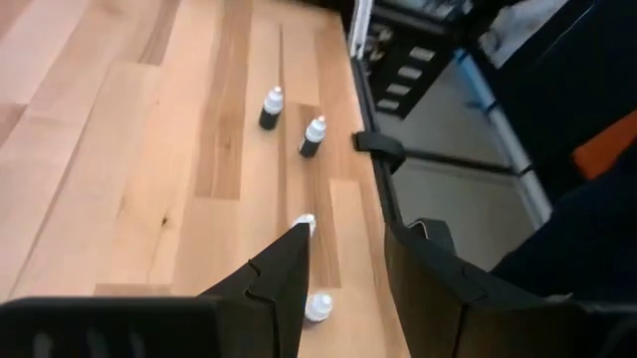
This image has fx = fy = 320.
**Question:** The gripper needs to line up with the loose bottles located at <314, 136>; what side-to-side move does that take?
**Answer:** 1.7 centimeters to the left, roughly.

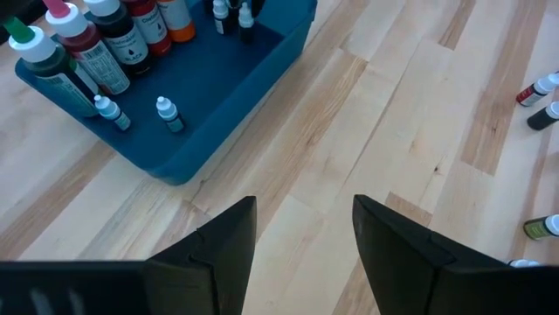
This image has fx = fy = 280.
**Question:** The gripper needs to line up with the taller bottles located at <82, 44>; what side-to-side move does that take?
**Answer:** 19.3 centimeters to the left, roughly.

